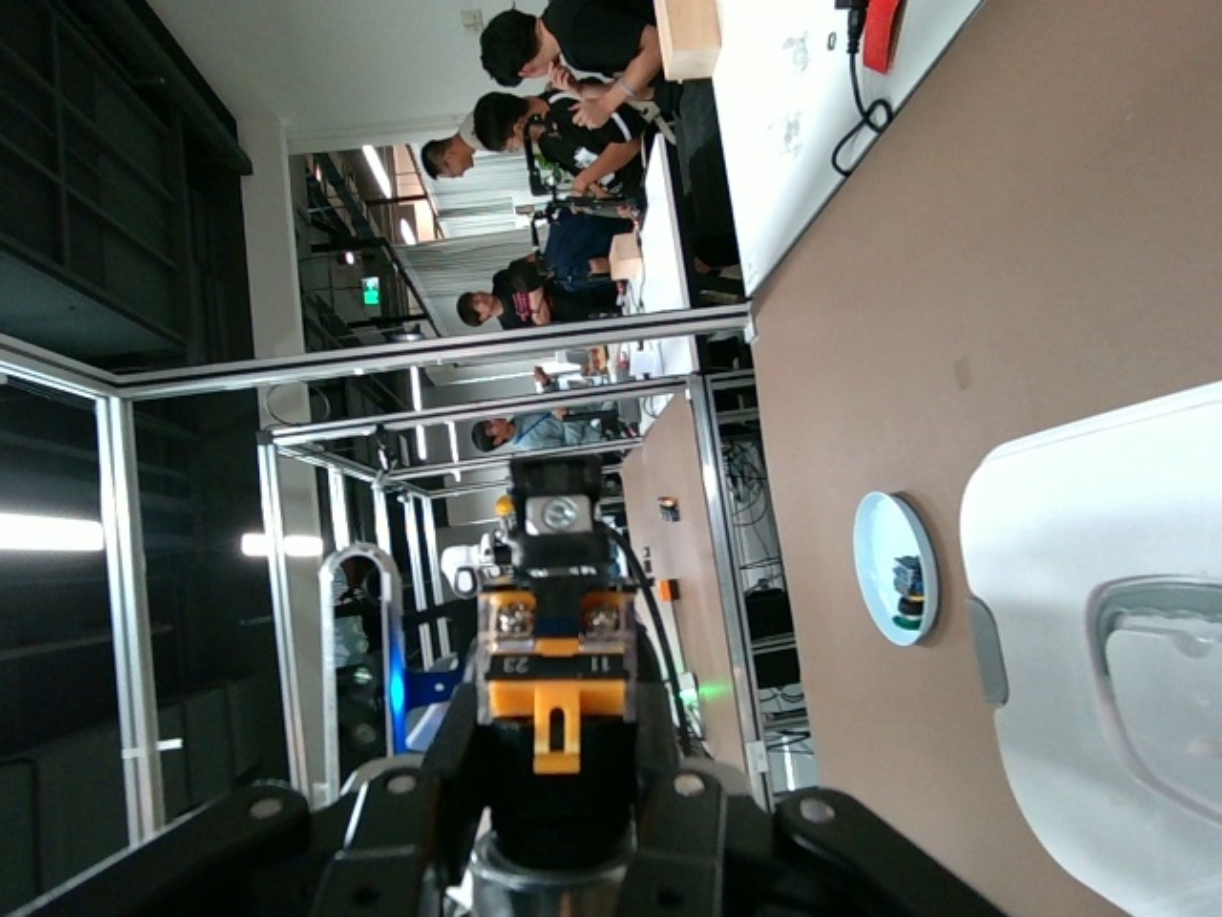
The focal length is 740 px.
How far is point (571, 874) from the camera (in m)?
0.133
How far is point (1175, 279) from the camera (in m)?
0.466
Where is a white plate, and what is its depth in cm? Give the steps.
Location: (888, 530)
Edge pixels: (883, 494), (908, 644)
Size in the image = sqrt((908 - 883)^2 + (644 - 494)^2) = 152 px
Physical size ≈ 18.0 cm
Distance = focal length * physical size / size in the image = 740 * 18.0 / 152 = 87.6 cm
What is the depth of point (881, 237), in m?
0.853
